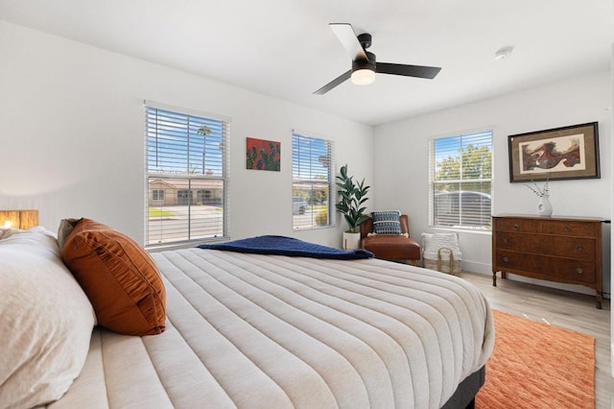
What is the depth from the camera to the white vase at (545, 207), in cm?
327.8
